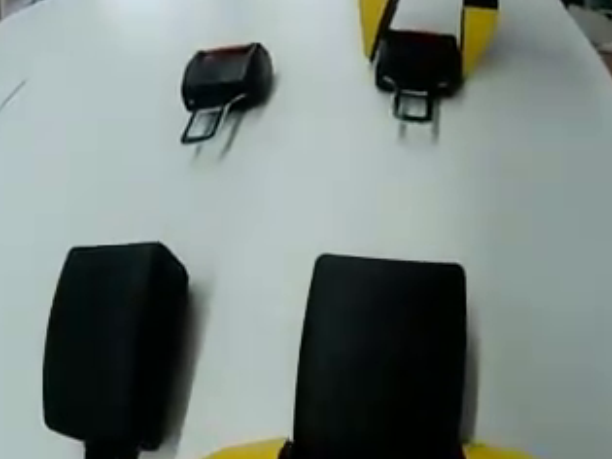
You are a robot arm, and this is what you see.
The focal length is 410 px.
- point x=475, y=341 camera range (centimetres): 14.0
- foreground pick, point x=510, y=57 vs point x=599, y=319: point x=599, y=319
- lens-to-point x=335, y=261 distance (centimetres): 13.2
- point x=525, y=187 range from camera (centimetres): 17.9
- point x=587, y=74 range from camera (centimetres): 23.3
